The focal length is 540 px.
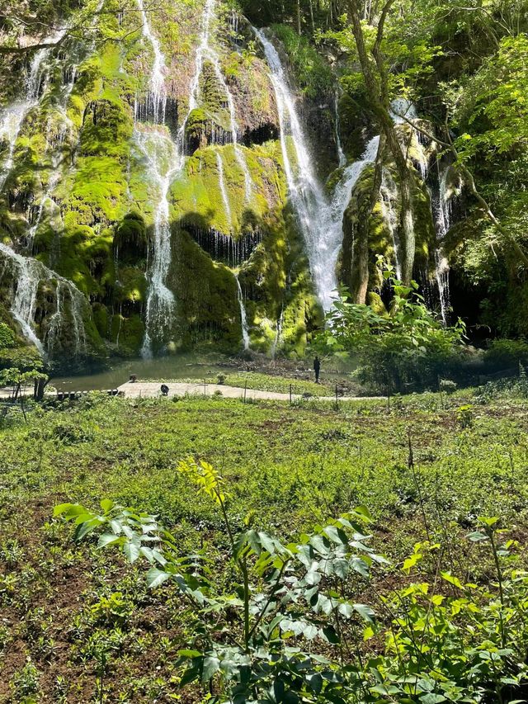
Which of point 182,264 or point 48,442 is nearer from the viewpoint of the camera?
point 48,442

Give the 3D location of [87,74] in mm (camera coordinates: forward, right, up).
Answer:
(31844, -10323, 16246)

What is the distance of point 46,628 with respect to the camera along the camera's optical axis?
4242 mm

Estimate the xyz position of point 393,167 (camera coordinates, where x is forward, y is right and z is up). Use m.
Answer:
(28.56, 6.79, 9.67)

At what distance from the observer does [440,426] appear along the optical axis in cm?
1091

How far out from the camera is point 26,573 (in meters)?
5.01

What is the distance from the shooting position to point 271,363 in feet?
89.4

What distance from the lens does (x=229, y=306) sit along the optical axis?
2861 cm

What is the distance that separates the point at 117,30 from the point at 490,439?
42.7ft

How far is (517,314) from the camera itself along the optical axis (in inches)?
1000

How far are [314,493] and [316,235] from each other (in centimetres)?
2699

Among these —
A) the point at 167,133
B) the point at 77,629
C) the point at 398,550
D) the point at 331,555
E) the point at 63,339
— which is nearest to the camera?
the point at 331,555

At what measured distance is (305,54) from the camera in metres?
37.3

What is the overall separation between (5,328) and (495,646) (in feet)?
44.1

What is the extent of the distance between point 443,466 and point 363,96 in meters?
33.5

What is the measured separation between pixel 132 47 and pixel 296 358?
22005mm

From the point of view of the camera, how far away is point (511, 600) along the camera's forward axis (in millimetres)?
2572

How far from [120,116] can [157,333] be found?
13060 millimetres

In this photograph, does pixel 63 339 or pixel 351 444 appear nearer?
pixel 351 444

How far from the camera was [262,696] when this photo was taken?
5.08 ft

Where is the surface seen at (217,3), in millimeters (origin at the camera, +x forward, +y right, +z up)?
(35875, -3078, 22987)

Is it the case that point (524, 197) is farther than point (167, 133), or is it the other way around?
point (167, 133)

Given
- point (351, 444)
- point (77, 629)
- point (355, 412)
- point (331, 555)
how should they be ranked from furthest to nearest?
point (355, 412) > point (351, 444) > point (77, 629) > point (331, 555)
